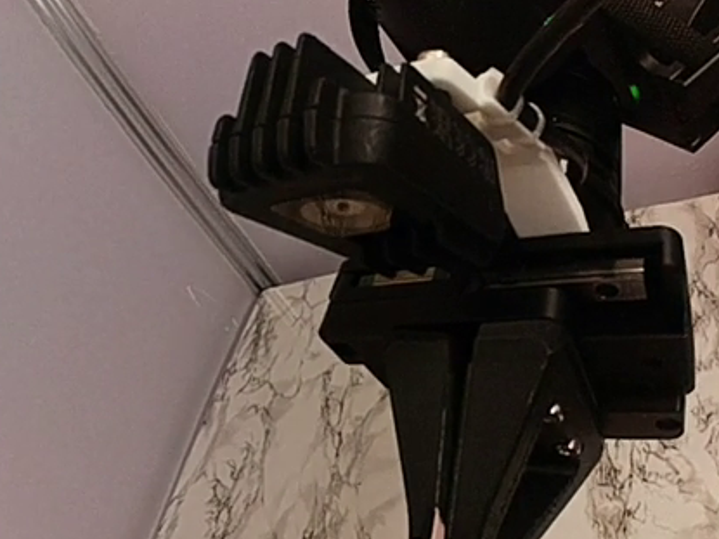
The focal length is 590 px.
Could you work out the distance between the surface at x=395, y=127 and the surface at x=243, y=194? Answer in a sentence.
The distance of the surface at x=395, y=127 from the surface at x=243, y=194 is about 27 mm.
Could you work out the distance between the surface at x=383, y=404 and the surface at x=61, y=293? Answer in a sentence.
The distance of the surface at x=383, y=404 from the surface at x=61, y=293 is about 383 mm.
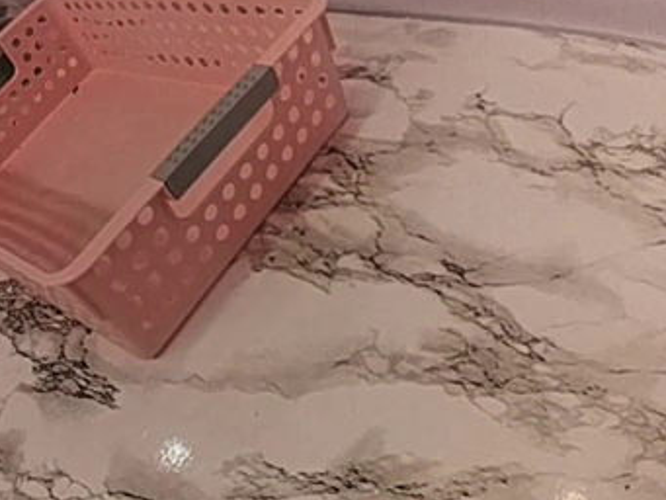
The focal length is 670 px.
Could you work out the distance between the surface at x=553, y=362 and the surface at x=77, y=18? Answer in a sentence.
The distance of the surface at x=553, y=362 from the surface at x=77, y=18 is about 435 mm.
Could you work out the distance between the surface at x=270, y=98 and the surface at x=456, y=362? Answer in a sentence.
The distance of the surface at x=270, y=98 from the surface at x=456, y=362 is about 157 mm.
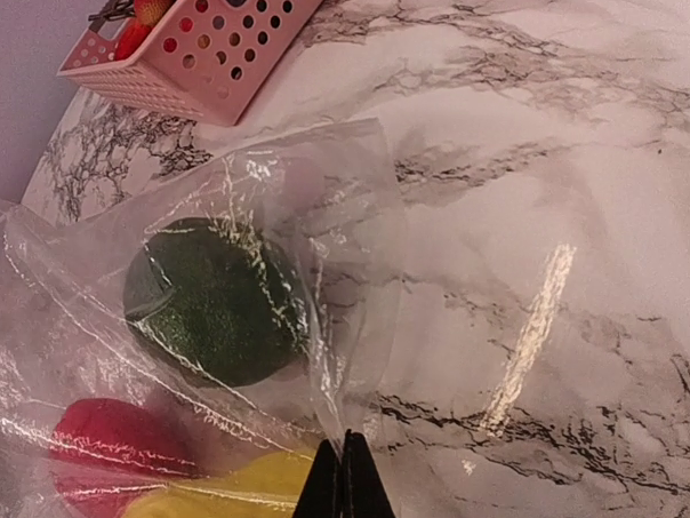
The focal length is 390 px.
Could you work out the distance between the surface at x=416, y=316 and the surface at x=553, y=516? Answer in a sentence.
The distance of the surface at x=416, y=316 from the surface at x=553, y=516 is about 88 mm.
Could you work out the distance between the surface at x=107, y=152 and the surface at x=455, y=433? Answer in a sentence.
The distance of the surface at x=107, y=152 from the surface at x=455, y=433 is about 394 mm.
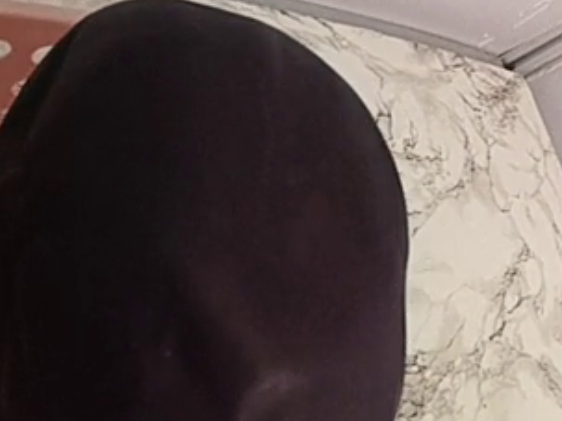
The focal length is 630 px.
Could you work out the distance between the surface at x=80, y=89 and the surface at x=468, y=143? Answer in a sentence.
The distance of the surface at x=80, y=89 from the surface at x=468, y=143 is about 438 mm.
Could you work out the distance between the surface at x=499, y=319 and the surface at x=232, y=416? Answer in a sentence.
The distance of the surface at x=499, y=319 from the surface at x=232, y=416 is about 387 mm.
